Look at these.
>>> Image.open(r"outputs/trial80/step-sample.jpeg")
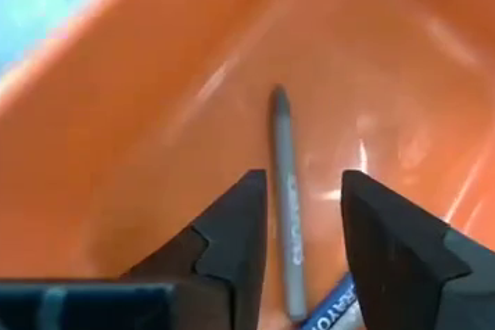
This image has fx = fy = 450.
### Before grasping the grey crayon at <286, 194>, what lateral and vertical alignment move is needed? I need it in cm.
Shift it 0.4 cm left and 3.2 cm down.

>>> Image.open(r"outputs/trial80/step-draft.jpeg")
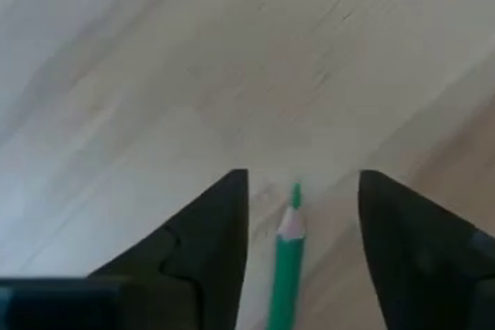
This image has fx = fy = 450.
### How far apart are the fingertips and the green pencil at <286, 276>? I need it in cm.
Close to 3.6 cm.

